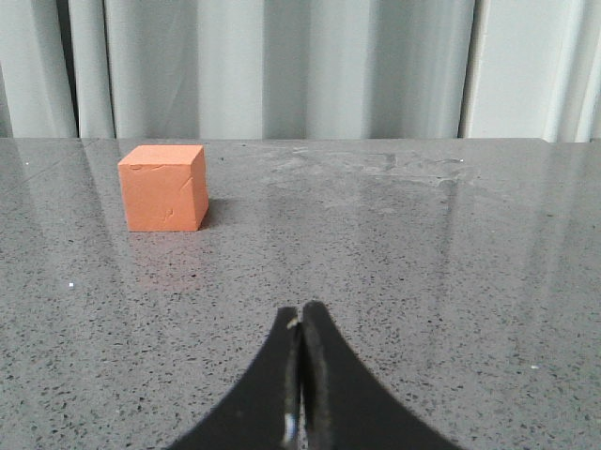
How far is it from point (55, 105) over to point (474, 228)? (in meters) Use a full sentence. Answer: The segment joining point (55, 105) and point (474, 228) has a length of 0.594 meters.
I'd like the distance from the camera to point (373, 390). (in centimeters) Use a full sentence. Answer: Point (373, 390) sits 7.5 centimeters from the camera.
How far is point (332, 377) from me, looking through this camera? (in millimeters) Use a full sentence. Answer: The z-distance from the camera to point (332, 377) is 79 millimeters.
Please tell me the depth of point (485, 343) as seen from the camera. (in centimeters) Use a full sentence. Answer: Relative to the camera, point (485, 343) sits at a depth of 25.5 centimeters.
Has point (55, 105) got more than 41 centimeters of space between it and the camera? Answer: Yes.
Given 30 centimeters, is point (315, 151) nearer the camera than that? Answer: No.
